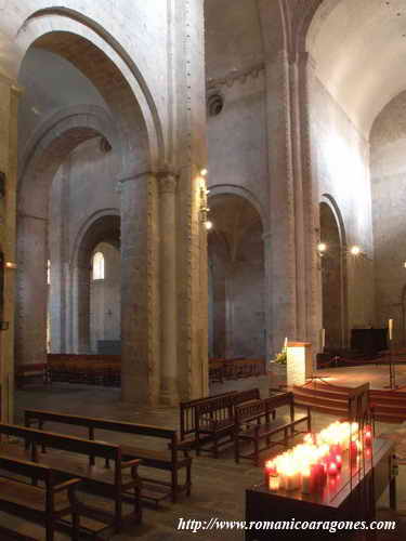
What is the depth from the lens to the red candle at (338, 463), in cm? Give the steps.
Edges: (338, 454), (339, 471)
Real size across the line of sight ≈ 13.1 cm
Size in pixels = √((339 - 338)² + (471 - 454)²) = 17 px
Focal length ≈ 490 px
Distance = focal length × real size / size in pixels = 490 × 13.1 / 17 = 377.6 cm
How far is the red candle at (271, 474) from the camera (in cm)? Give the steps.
Edges: (271, 459), (273, 489)
Real size across the line of sight ≈ 20.8 cm
Size in pixels = √((273 - 271)² + (489 - 459)²) = 30 px
Distance = focal length × real size / size in pixels = 490 × 20.8 / 30 = 339.7 cm
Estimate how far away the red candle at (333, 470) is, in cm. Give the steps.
Edges: (333, 461), (333, 477)
Real size across the line of sight ≈ 12.1 cm
Size in pixels = 477 - 461 = 16 px
Distance = focal length × real size / size in pixels = 490 × 12.1 / 16 = 370.6 cm
